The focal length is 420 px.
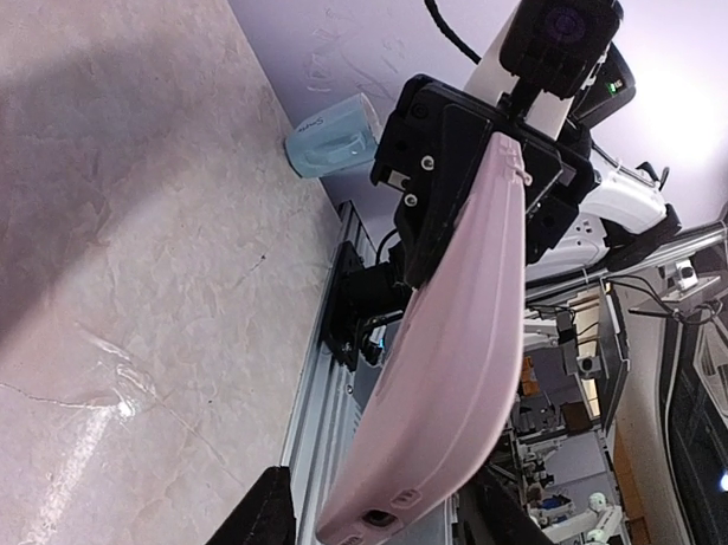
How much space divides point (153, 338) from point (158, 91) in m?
0.196

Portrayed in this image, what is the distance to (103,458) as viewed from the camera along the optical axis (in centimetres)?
16.2

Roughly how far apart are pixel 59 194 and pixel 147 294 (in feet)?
0.264

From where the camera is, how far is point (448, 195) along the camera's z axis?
15.0cm

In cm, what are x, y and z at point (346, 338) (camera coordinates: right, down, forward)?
(-2.0, 7.5, 46.8)

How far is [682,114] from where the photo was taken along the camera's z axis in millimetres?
520

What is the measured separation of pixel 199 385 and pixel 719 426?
4.444 metres

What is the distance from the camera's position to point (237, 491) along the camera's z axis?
24.2 cm

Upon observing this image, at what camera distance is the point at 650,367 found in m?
3.774

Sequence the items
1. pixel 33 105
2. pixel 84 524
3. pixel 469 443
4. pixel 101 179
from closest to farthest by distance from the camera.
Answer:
pixel 469 443, pixel 84 524, pixel 33 105, pixel 101 179

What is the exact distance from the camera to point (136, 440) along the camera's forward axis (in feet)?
0.608

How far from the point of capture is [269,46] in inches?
21.62

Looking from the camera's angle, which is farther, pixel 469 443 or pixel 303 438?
pixel 303 438

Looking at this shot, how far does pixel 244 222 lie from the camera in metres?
0.361

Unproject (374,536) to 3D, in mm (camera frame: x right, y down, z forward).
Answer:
(2, 50, 68)

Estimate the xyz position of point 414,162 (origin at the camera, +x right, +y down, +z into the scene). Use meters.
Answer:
(0.024, -0.052, 0.192)

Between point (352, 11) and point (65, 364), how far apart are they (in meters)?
0.563

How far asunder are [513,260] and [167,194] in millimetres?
264

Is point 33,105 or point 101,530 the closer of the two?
point 101,530

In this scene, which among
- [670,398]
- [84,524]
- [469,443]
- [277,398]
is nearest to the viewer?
[469,443]

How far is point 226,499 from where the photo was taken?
230 millimetres

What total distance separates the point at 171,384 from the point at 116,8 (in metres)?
0.288

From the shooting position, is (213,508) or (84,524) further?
(213,508)
